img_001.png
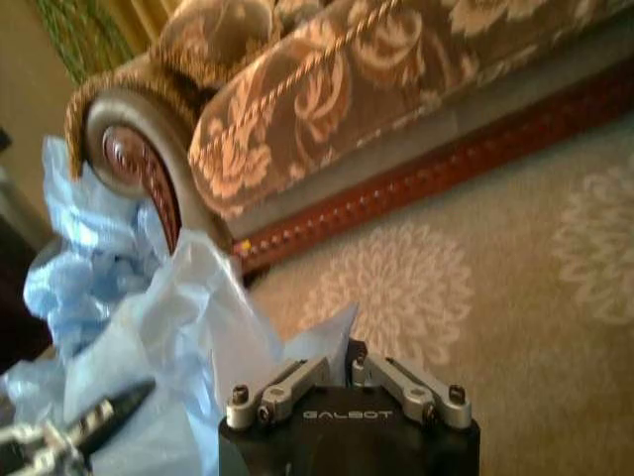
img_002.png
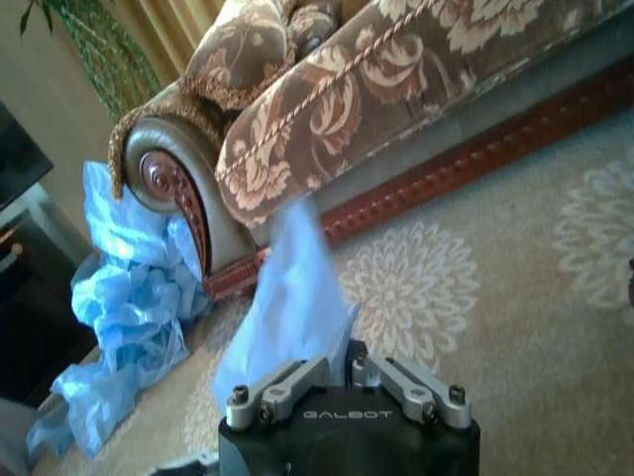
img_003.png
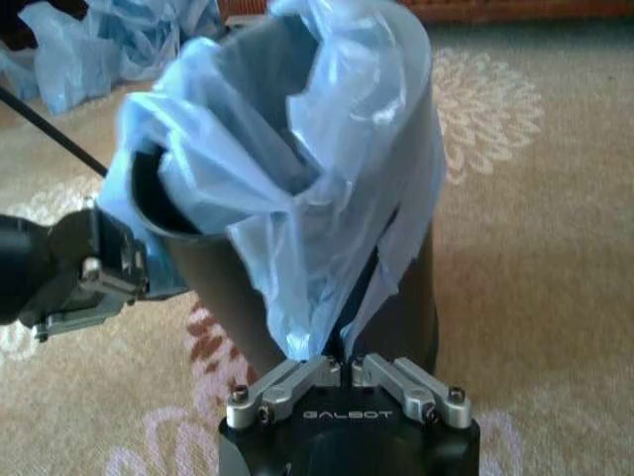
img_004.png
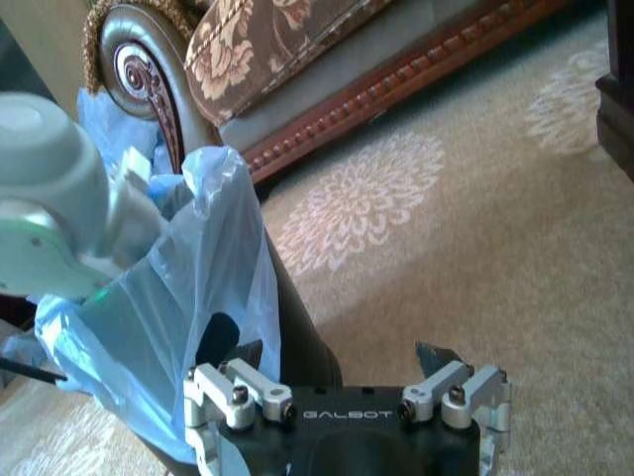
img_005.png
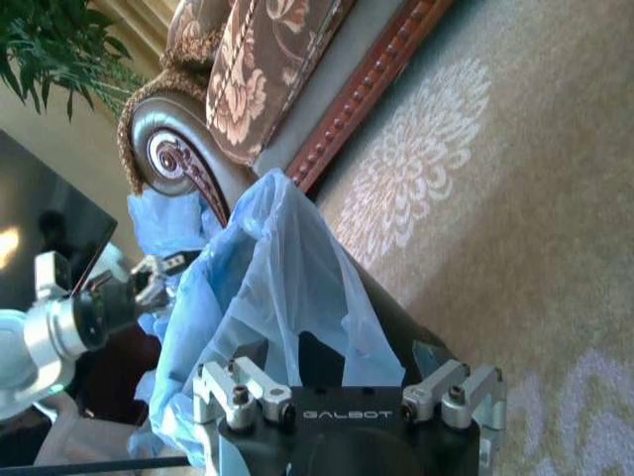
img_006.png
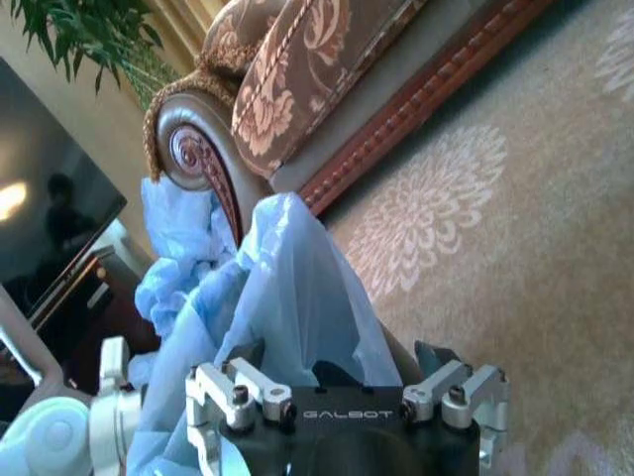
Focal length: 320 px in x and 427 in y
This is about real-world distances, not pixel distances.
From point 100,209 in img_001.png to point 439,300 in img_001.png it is 1.30 m.
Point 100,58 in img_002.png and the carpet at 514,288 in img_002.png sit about 2.11 m from each other.
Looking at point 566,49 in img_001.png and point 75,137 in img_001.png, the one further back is point 75,137 in img_001.png.
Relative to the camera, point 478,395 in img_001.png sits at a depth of 0.56 m.
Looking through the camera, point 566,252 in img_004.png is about 0.39 m away.
